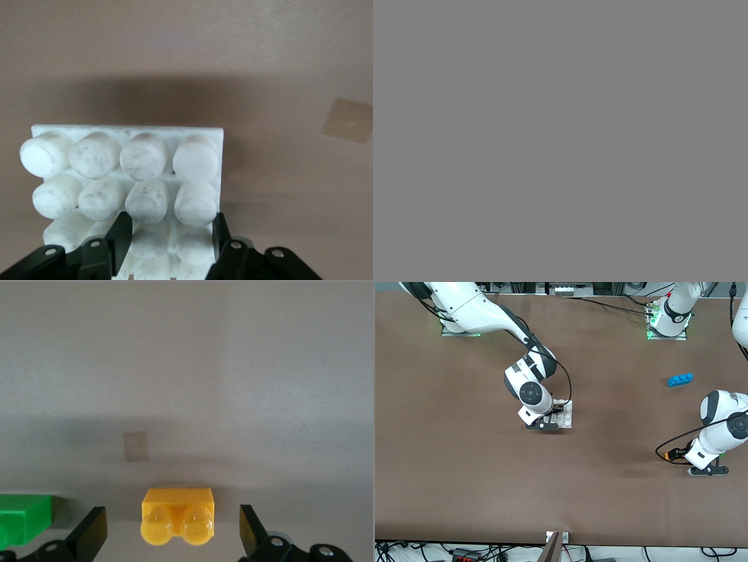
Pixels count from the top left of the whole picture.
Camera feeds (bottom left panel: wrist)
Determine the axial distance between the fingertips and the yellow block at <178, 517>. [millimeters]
About 27 mm.
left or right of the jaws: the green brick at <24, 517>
Left.
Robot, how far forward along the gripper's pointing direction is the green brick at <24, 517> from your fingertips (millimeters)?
About 27 mm.
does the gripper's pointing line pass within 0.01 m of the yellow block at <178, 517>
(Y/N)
N.
